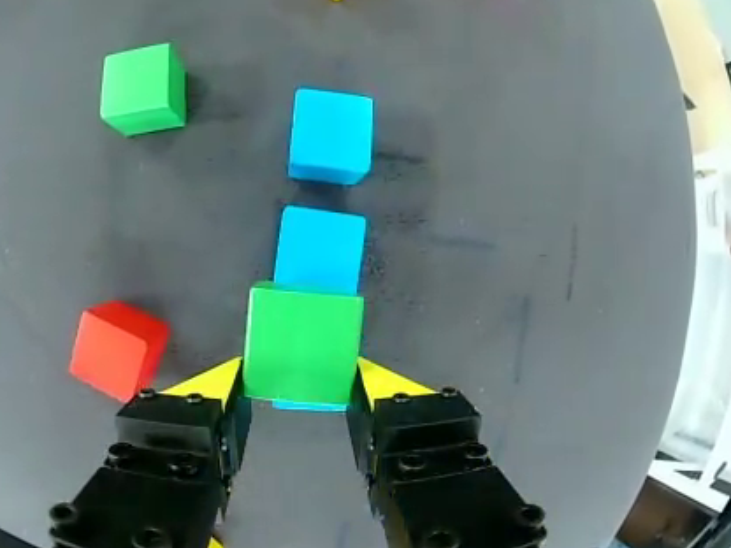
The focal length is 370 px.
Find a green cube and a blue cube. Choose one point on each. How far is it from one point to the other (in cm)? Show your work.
Green cube: pixel (303, 336), depth ~ 9.1 cm
Blue cube: pixel (332, 125), depth ~ 13.0 cm
Difference in the image plane ~ 6.5 cm
Depth difference = 13.0 - 9.1 = 3.9 cm
Distance = sqrt(difference in the image plane**2 + depth difference**2) = sqrt(6.5**2 + 3.9**2) = 7.6 cm
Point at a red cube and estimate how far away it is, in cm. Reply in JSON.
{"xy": [118, 345], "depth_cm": 12.0}
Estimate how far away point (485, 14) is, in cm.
16.5
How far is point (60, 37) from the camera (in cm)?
15.5
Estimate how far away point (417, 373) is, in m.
0.153
